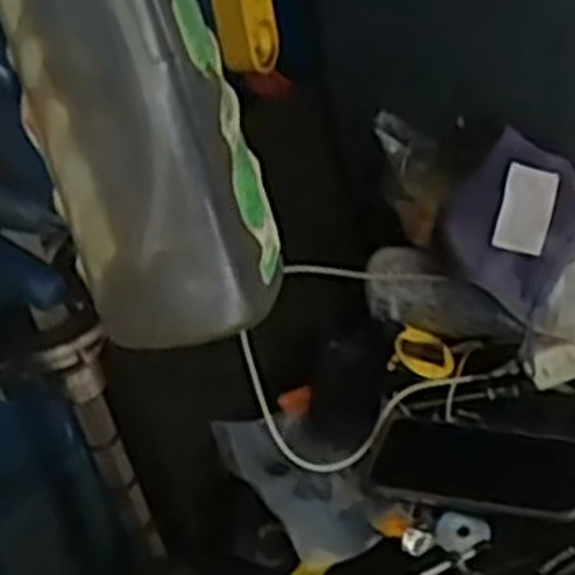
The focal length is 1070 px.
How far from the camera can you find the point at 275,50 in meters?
0.842

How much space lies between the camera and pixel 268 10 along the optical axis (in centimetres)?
82.8

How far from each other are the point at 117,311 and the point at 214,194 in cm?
5.2

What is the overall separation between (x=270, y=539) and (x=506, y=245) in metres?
0.291

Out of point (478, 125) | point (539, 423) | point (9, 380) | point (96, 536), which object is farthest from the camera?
point (478, 125)

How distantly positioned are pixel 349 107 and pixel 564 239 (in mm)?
214

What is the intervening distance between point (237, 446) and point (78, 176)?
0.475 meters

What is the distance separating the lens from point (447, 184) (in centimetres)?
90.6

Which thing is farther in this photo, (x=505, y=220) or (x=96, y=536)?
(x=505, y=220)

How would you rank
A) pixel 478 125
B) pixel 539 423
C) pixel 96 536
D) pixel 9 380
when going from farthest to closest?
pixel 478 125 > pixel 539 423 > pixel 96 536 > pixel 9 380

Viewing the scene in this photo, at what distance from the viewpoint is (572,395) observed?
2.714ft

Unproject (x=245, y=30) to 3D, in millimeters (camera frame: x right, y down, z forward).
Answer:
(-30, -193, 814)

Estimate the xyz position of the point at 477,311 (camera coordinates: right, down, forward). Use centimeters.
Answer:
(15.4, 1.9, 85.5)

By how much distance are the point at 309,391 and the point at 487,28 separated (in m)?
0.302

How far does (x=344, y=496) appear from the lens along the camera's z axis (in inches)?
30.10

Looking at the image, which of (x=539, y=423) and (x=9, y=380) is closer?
(x=9, y=380)

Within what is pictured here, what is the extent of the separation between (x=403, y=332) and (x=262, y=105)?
0.218 meters

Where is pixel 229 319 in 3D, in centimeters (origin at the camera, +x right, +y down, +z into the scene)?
(-1.8, 1.0, 33.4)

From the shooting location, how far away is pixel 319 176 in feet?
2.845

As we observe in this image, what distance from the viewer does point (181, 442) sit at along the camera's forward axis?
0.745 metres

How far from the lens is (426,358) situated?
33.69 inches

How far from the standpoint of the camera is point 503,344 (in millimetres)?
895

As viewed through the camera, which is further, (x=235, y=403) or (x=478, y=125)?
(x=478, y=125)
